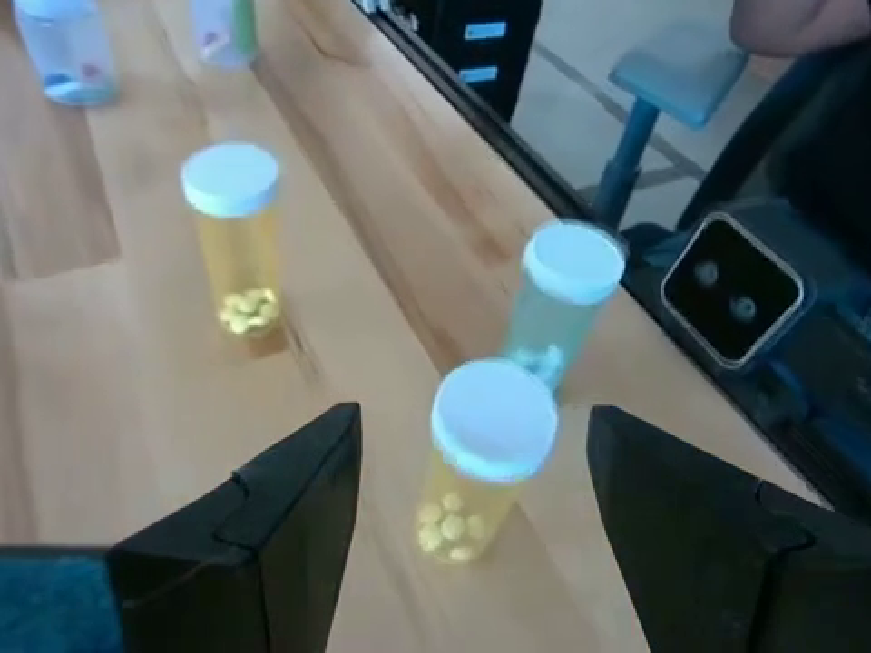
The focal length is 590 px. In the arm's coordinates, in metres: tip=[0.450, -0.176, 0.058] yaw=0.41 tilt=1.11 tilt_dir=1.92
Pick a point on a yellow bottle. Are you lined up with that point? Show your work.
Yellow bottle: at (494, 409)
Where the gripper would land, going straight down: (474, 469)
Error right in the image ~ 0.004 m
Error up in the image ~ 0.012 m
Image right, in the arm's axes = (cos(yaw), sin(yaw)) = (cos(0.41), sin(0.41)) = (0.917, 0.399)
Image up, in the arm's axes = (-sin(yaw), cos(yaw)) = (-0.399, 0.917)
Move = error right * image right + error up * image up = 0.004 * (0.917, 0.399) + 0.012 * (-0.399, 0.917) = (-0.001, 0.013) m
Goal = tip + move = (0.450, -0.176) + (-0.001, 0.013) = (0.449, -0.163) m
Length of the move = sqrt((-0.001)**2 + 0.013**2) = 0.013 m
Lined up (within 0.02 m)? 0.013 < 0.02, so yes
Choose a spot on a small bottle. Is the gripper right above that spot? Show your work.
Small bottle: at (233, 169)
Where the gripper would land, going straight down: (474, 469)
Error right in the image ~ -0.067 m
Error up in the image ~ 0.087 m
Image right, in the arm's axes = (cos(yaw), sin(yaw)) = (cos(0.41), sin(0.41)) = (0.917, 0.399)
Image up, in the arm's axes = (-sin(yaw), cos(yaw)) = (-0.399, 0.917)
Move = error right * image right + error up * image up = -0.067 * (0.917, 0.399) + 0.087 * (-0.399, 0.917) = (-0.096, 0.053) m
Goal = tip + move = (0.450, -0.176) + (-0.096, 0.053) = (0.354, -0.123) m
Length of the move = sqrt((-0.096)**2 + 0.053**2) = 0.110 m
Lined up (within 0.02 m)? 0.110 >= 0.02, so no
